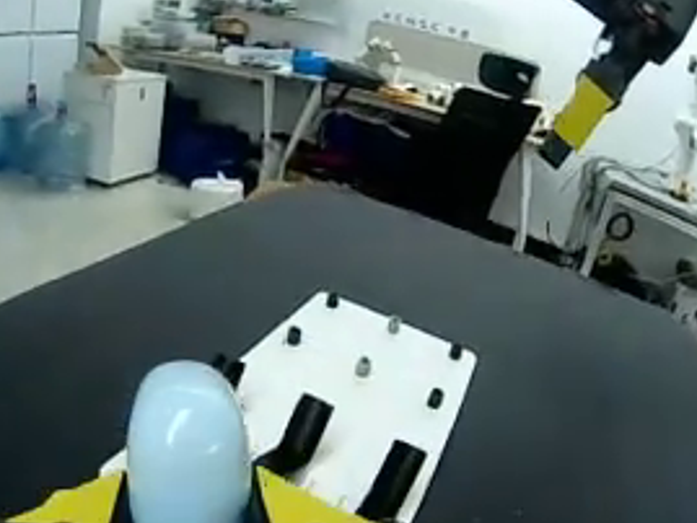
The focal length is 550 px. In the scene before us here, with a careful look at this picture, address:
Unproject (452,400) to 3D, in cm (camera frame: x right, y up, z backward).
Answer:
(8.3, -10.4, -40.7)

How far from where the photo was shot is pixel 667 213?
6.492 feet

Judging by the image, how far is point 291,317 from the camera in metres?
0.458

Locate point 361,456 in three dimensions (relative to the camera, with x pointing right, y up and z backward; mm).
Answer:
(12, -120, -326)

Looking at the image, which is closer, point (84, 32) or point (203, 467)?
point (203, 467)

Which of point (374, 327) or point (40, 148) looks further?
point (40, 148)

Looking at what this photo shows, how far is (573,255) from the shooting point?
270.6 centimetres

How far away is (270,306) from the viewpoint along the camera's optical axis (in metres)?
0.485

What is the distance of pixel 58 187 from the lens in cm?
258.9

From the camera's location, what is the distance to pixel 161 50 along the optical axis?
302.5cm

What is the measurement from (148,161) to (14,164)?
795mm

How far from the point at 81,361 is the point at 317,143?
283.8 centimetres

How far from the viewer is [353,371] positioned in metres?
0.411

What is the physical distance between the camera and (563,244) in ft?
10.068

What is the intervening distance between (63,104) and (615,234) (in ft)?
9.871

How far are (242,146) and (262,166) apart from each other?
196 millimetres

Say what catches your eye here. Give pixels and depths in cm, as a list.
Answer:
- pale blue earbud case [187, 485]: 8.4 cm

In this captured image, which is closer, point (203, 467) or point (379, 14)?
point (203, 467)
